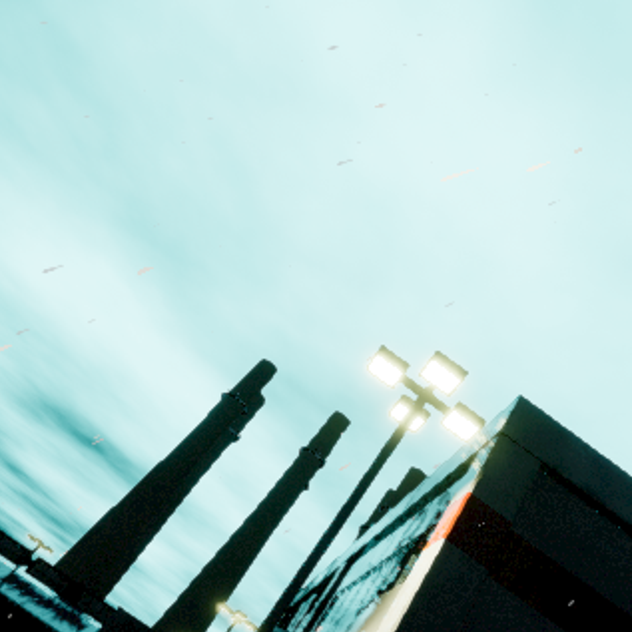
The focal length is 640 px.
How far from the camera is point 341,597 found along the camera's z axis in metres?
18.8

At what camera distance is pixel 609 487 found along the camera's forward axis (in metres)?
11.3

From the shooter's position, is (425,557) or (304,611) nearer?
(425,557)

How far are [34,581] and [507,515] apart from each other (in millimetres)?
74477

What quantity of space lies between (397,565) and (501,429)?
4727 millimetres

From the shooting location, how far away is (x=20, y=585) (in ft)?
225

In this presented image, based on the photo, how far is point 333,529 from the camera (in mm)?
10084

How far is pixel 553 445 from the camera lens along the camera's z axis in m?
11.6

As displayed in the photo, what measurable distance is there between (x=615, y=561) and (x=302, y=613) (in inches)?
674

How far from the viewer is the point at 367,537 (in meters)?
19.4

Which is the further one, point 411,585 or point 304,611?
point 304,611

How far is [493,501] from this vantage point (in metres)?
10.7

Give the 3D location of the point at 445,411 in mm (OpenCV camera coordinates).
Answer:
(2529, 1877, 11783)

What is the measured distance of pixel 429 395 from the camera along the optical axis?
11.9 m

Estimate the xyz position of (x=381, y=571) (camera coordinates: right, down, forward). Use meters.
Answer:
(1.72, 6.53, 15.45)

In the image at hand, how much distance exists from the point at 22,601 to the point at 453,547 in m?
67.5

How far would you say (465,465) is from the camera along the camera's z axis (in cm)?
1294

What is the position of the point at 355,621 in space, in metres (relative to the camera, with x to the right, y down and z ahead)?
(0.93, 6.82, 13.48)

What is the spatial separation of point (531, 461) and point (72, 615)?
70.4 meters

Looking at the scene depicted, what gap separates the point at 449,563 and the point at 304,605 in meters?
18.6
